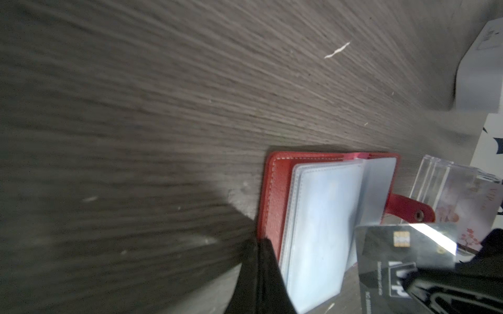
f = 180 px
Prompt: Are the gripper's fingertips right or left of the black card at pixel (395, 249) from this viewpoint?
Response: left

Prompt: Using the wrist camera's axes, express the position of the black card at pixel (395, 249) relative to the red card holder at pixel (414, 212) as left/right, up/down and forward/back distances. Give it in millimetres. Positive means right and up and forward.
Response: [-44, -11, -35]

